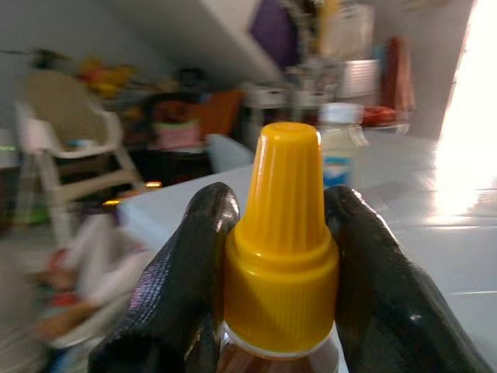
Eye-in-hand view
**Can I get the width of the yellow cap? Answer in cm.**
2.5 cm

**Give me a length estimate for the yellow cap. Answer in cm.**
5.2 cm

**please estimate depth for the yellow cap
Answer in cm.**
6.5 cm

